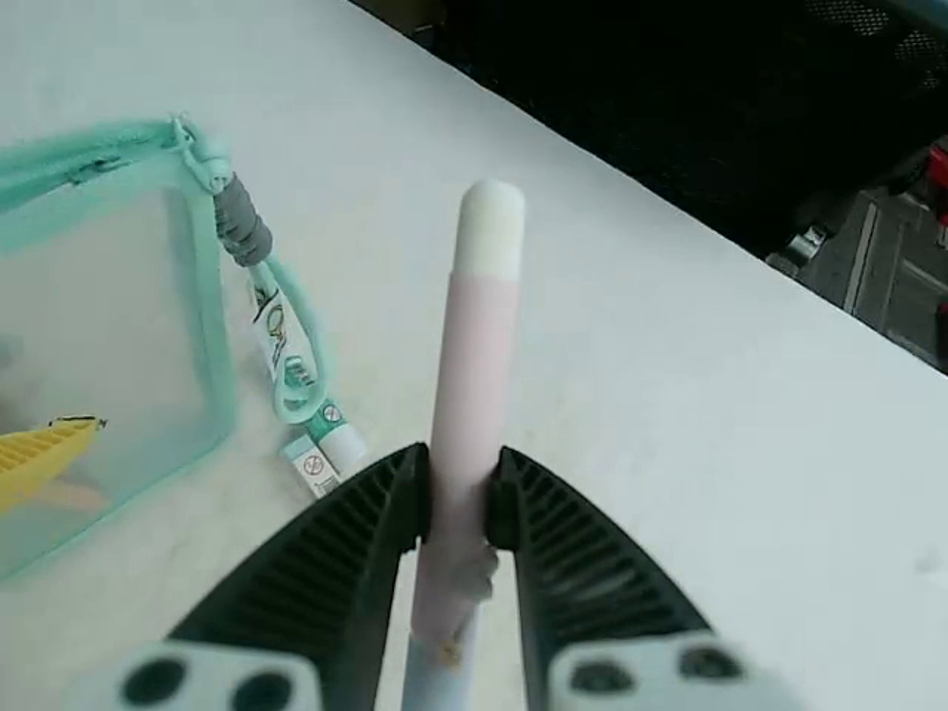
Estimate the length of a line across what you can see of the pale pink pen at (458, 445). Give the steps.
Actual span ~ 1.3 cm
Edges: (430, 443), (499, 450)
Span in pixels = sqrt((499 - 430)**2 + (450 - 443)**2) = 69 px
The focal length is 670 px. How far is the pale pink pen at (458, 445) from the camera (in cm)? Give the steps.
Depth = focal length * actual span / span in pixels = 670 * 1.3 / 69 = 12.6 cm
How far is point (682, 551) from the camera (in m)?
0.40
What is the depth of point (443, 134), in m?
0.46
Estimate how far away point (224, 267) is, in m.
0.39
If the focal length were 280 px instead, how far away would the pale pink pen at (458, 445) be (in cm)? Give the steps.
Depth = focal length * actual span / span in pixels = 280 * 1.3 / 69 = 5.3 cm
